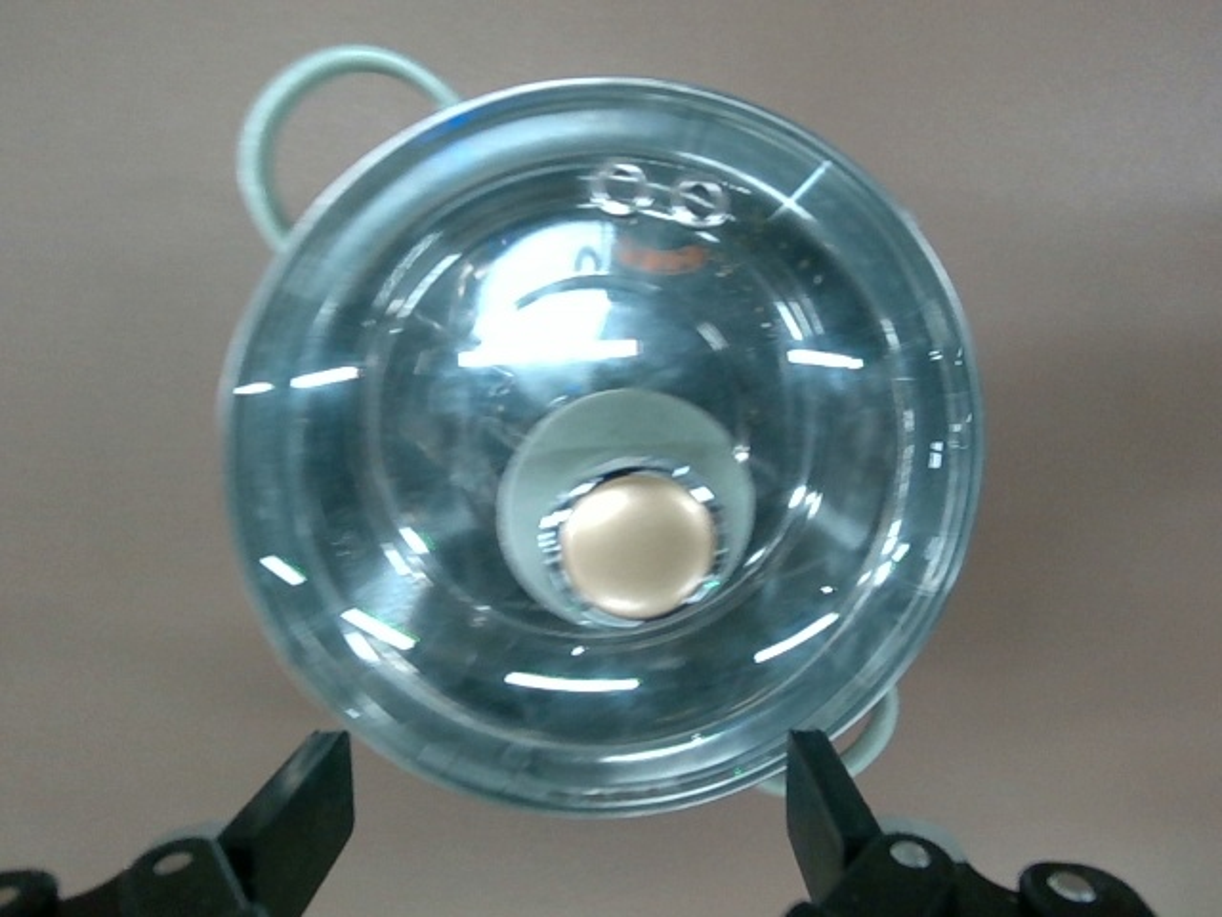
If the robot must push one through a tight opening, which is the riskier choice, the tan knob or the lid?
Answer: the lid
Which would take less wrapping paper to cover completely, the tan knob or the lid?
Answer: the tan knob
